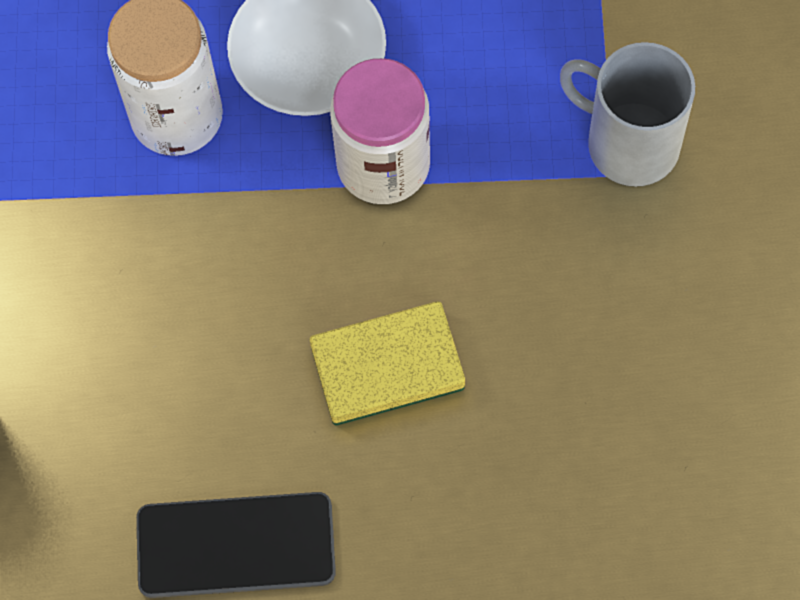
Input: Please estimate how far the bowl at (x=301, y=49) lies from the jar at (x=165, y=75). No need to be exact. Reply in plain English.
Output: The actual distance between the bowl at (x=301, y=49) and the jar at (x=165, y=75) is close to 0.2m.
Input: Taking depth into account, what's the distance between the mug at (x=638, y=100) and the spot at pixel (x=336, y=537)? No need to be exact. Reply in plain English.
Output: The straight-line distance between the mug at (x=638, y=100) and the spot at pixel (x=336, y=537) is 0.5m.
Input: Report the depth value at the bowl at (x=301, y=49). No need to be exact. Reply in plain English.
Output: The z-distance from the camera to the bowl at (x=301, y=49) is 1.8m.
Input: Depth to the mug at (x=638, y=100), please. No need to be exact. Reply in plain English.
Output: Looking through the camera, the mug at (x=638, y=100) is about 1.8m away.
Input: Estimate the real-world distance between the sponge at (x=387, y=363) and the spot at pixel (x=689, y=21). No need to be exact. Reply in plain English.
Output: The distance separating the sponge at (x=387, y=363) and the spot at pixel (x=689, y=21) is roughly 0.4m.
